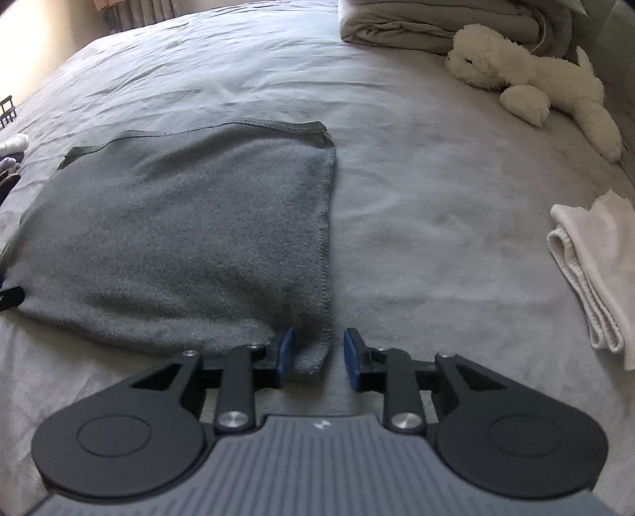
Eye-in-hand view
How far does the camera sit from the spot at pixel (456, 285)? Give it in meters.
0.173 m
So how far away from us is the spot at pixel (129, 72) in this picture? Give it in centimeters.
44.6 cm
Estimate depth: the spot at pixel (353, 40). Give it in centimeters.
43.1 cm
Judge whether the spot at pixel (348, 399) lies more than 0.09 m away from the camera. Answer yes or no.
Yes
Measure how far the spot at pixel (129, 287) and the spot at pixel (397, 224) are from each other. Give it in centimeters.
18.6 cm
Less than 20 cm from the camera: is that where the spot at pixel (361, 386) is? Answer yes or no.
Yes
